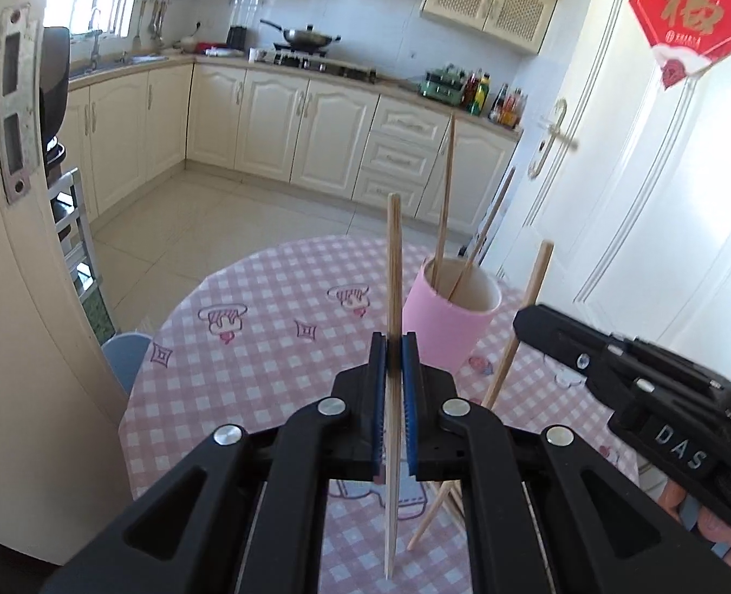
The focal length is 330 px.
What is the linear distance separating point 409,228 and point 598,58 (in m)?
1.54

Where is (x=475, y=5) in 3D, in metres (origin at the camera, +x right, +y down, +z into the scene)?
(0.598, -1.654, 1.292)

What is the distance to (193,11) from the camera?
159.4cm

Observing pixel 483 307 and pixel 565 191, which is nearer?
pixel 483 307

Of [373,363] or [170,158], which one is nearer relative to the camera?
[373,363]

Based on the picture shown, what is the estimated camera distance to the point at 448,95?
5.252 feet

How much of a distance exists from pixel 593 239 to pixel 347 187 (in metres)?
1.58

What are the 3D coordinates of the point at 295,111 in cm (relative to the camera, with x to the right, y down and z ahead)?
(-41.7, -102.7, 165.2)

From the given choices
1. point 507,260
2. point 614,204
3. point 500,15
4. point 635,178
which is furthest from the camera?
point 500,15

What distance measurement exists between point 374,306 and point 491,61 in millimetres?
2178

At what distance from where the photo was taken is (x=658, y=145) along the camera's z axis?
380 millimetres

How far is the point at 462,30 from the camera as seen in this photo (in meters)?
1.59

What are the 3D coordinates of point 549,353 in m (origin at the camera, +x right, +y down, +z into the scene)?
(0.076, 0.026, 0.123)

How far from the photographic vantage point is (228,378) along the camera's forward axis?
0.28m

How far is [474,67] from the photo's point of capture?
68.89 inches

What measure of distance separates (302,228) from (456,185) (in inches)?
35.76

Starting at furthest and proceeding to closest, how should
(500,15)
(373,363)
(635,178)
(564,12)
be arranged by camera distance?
1. (500,15)
2. (564,12)
3. (635,178)
4. (373,363)

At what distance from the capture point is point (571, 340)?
0.383ft

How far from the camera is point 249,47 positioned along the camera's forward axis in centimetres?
180.7

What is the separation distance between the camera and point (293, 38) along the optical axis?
5.032 ft

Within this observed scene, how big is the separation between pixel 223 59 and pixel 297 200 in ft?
3.36

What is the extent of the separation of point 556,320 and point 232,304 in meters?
0.32

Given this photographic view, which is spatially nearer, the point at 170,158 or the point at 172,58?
the point at 172,58
